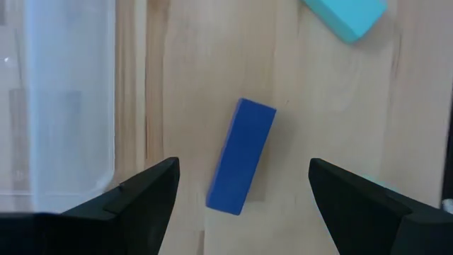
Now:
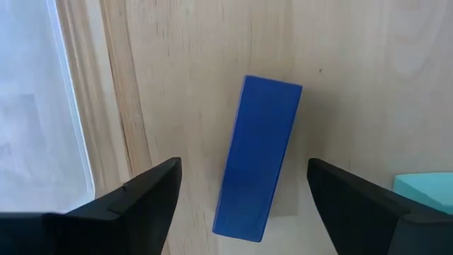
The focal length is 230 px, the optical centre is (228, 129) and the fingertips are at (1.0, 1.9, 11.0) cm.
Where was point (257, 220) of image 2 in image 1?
[238, 200]
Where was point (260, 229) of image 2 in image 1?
[239, 206]
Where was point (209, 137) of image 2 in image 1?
[209, 139]
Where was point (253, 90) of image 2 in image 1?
[244, 108]
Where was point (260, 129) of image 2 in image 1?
[248, 134]
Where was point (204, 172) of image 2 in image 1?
[202, 166]
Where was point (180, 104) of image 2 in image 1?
[192, 113]
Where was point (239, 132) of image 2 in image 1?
[233, 135]
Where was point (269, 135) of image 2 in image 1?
[253, 139]
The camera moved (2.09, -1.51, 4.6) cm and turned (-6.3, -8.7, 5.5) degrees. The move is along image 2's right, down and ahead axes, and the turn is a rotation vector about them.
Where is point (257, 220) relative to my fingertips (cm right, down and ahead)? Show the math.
In image 1: (238, 200)
Lens distortion: small
With the camera's turn undone = (238, 200) rotated by (6.3, 8.7, -5.5) degrees = (278, 171)
Disparity in y = 171 - 220 = -49 px
Pixels from centre = 171 - 129 = 42 px
Depth = (focal length * move down - pixels from centre * move ahead) / disparity = (230 * (-1.51) - 42 * 4.6) / (-49) = (-347.3 - 193.2) / (-49) = -540.5 / (-49) = 11.0 cm
Right of the camera = (x - centre x) * depth / focal length = (257 - 228) * 11.0 / 230 = 1.4 cm
Down from the camera = (y - centre y) * depth / focal length = (220 - 129) * 11.0 / 230 = 4.4 cm
Offset = (right, down, depth) - fingertips = (1.4, 4.4, 11.0) - (1.0, 1.9, 11.0) = (0.4, 2.5, 0.0) cm
If I closed now, would that point be between the fingertips? no
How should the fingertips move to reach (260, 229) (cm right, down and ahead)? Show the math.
In image 1: (239, 206)
Lens distortion: small
With the camera's turn undone = (239, 206) rotated by (6.3, 8.7, -5.5) degrees = (280, 177)
Disparity in y = 177 - 229 = -52 px
Pixels from centre = 177 - 129 = 48 px
Depth = (focal length * move down - pixels from centre * move ahead) / disparity = (230 * (-1.51) - 48 * 4.6) / (-52) = (-347.3 - 220.8) / (-52) = -568.1 / (-52) = 10.9 cm
Right of the camera = (x - centre x) * depth / focal length = (260 - 228) * 10.9 / 230 = 1.5 cm
Down from the camera = (y - centre y) * depth / focal length = (229 - 129) * 10.9 / 230 = 4.7 cm
Offset = (right, down, depth) - fingertips = (1.5, 4.7, 10.9) - (1.0, 1.9, 11.0) = (0.5, 2.8, -0.1) cm
If I closed now, would that point be between the fingertips? no
